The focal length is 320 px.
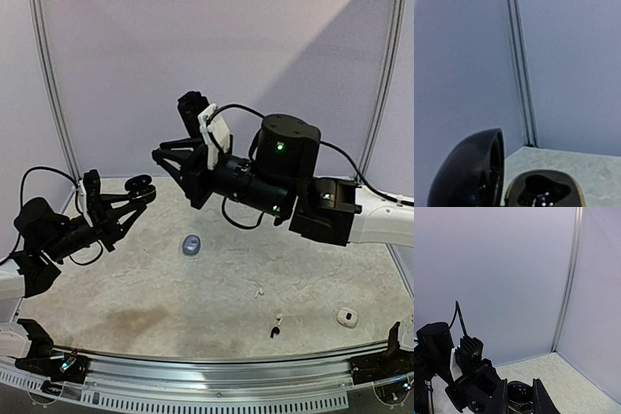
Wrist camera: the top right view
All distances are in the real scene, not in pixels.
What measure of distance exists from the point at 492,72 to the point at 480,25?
137mm

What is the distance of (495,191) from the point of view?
9.3cm

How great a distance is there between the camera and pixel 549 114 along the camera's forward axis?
39.33 inches

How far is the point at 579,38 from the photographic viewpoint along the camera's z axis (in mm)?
868

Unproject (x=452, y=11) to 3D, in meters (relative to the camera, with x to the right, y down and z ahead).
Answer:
(-0.163, -0.226, 0.777)

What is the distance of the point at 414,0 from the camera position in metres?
0.678

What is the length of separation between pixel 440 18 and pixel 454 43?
2.90 inches

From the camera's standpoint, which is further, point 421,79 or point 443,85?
point 443,85

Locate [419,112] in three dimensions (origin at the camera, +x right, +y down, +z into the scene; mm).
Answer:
(-220, 19, 706)

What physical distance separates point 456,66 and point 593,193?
1.455 feet

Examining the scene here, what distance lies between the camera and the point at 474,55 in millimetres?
847

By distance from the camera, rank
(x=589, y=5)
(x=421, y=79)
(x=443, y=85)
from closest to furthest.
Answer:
(x=421, y=79) < (x=443, y=85) < (x=589, y=5)

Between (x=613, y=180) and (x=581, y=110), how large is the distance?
27.2cm

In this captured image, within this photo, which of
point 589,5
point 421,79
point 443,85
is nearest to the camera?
point 421,79

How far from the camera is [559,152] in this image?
0.908 m

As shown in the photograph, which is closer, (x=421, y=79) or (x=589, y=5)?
(x=421, y=79)

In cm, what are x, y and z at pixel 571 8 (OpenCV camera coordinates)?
(14.7, -26.2, 85.6)

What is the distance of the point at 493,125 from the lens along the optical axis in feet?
3.022

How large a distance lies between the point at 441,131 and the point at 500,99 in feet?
0.788

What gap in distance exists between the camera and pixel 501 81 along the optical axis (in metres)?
0.942

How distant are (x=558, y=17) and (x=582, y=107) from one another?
10.47 inches

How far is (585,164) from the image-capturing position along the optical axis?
0.811 m
